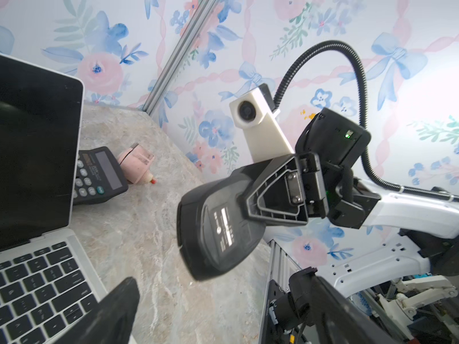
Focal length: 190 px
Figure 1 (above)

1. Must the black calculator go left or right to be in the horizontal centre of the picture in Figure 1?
right
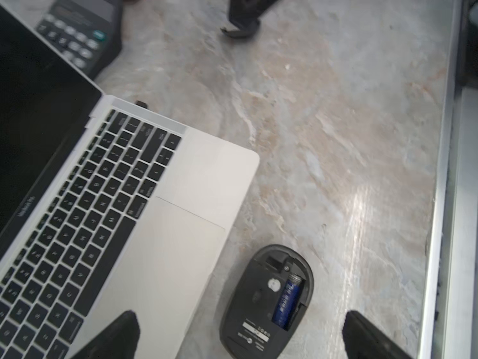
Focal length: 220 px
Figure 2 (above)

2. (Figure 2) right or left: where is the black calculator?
left
